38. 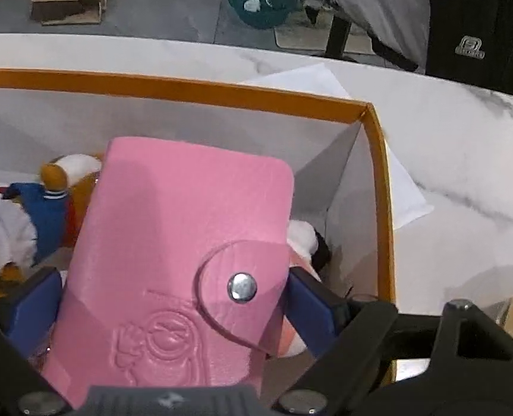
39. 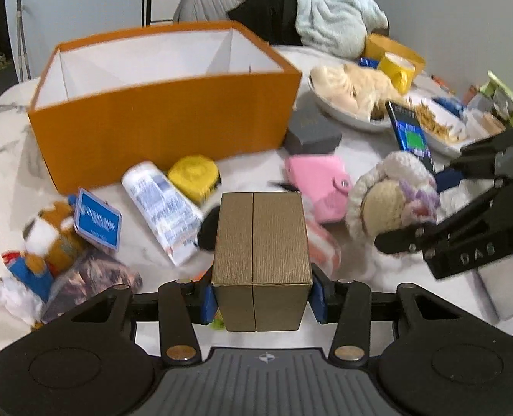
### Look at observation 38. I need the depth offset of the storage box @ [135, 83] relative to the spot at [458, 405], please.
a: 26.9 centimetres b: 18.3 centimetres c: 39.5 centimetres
b

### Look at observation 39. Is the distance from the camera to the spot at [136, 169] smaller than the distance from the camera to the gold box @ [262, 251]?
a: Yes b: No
b

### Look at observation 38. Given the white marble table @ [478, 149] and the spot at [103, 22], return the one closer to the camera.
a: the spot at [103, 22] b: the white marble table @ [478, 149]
b

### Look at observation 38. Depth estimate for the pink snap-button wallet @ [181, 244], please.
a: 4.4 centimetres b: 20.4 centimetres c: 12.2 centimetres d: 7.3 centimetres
c

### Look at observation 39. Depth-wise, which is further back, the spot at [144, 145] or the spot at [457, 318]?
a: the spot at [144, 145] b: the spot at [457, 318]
a

